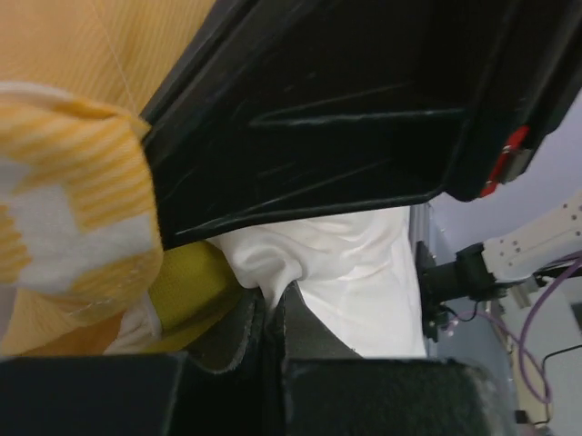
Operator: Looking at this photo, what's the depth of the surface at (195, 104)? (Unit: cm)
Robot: Approx. 6.0 cm
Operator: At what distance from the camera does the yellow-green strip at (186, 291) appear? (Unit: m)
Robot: Approx. 0.121 m
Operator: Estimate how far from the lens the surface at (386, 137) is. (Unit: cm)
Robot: Approx. 8.7 cm
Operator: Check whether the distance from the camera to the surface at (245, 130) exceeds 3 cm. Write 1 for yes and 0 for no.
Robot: 1
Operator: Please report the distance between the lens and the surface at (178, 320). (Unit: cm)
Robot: Approx. 11.9 cm
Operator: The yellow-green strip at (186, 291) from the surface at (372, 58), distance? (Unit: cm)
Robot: Approx. 9.2 cm
